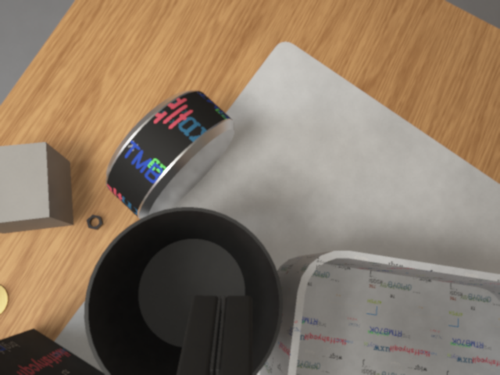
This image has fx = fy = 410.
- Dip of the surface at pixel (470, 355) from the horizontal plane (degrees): 0 degrees
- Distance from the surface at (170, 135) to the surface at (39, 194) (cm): 9.2 centimeters
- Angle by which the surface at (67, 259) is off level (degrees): 0 degrees
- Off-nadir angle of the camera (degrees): 13 degrees
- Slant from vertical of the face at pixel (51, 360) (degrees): 0 degrees
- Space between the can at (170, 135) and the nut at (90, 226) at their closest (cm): 2.9 centimeters
